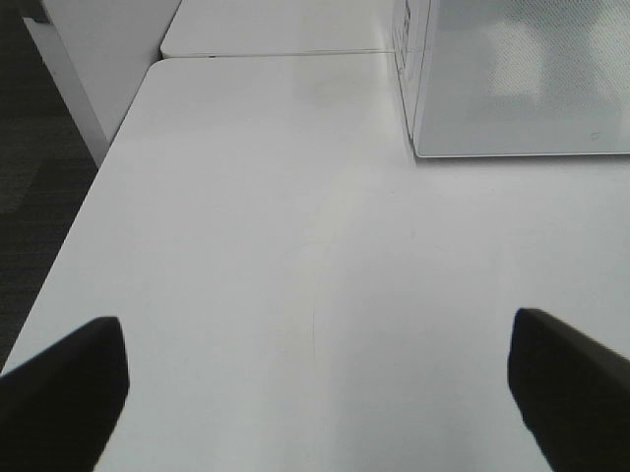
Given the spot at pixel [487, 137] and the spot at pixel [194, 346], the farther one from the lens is the spot at pixel [487, 137].
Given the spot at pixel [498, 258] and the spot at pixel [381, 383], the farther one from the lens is the spot at pixel [498, 258].
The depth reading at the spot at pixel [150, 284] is 44.8 centimetres.
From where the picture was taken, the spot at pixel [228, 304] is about 42.8 centimetres away.
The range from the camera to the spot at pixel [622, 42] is 42.3 centimetres.
